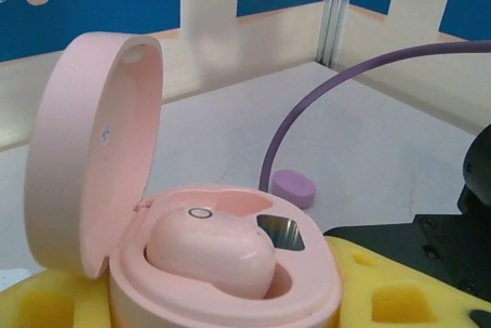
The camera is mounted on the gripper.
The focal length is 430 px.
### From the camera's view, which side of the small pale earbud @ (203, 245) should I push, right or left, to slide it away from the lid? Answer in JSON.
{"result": "left"}

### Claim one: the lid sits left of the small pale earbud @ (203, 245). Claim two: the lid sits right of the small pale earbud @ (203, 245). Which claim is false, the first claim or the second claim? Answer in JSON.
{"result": "the second claim"}

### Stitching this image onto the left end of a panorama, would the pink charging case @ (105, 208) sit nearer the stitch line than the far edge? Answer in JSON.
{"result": "no"}

